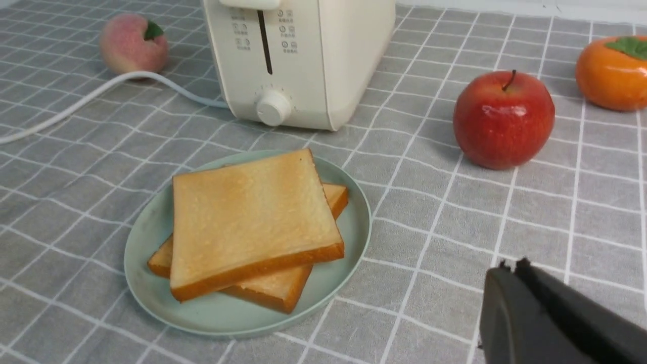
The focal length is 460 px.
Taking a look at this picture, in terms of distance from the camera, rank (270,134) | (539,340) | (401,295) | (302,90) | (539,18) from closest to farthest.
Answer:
1. (539,340)
2. (401,295)
3. (302,90)
4. (270,134)
5. (539,18)

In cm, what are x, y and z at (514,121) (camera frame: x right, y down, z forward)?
(14.2, -5.4, 36.1)

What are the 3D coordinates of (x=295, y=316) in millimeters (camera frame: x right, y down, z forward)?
(-24, 82, 298)

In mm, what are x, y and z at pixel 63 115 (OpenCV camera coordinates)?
(-310, -87, 529)

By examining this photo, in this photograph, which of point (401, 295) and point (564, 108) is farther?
point (564, 108)

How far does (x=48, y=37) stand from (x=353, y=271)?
69.3cm

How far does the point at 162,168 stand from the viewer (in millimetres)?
442

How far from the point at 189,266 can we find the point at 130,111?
0.293 meters

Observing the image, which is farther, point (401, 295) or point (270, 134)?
point (270, 134)

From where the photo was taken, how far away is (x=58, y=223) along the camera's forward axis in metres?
0.402

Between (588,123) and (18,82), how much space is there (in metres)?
0.700

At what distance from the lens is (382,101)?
503 millimetres

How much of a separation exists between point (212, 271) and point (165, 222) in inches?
3.91

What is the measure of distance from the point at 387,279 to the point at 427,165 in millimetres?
133

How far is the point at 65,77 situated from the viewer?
61.9cm

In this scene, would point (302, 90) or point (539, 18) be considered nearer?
point (302, 90)

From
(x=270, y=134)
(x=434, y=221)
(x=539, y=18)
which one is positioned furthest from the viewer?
(x=539, y=18)

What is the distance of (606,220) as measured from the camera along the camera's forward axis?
0.355m

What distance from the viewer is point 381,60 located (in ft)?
1.889

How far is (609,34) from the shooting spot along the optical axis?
22.70 inches

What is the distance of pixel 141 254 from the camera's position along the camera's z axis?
0.351 metres

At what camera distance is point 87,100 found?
543 mm

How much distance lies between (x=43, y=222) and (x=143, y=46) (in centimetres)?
24.5
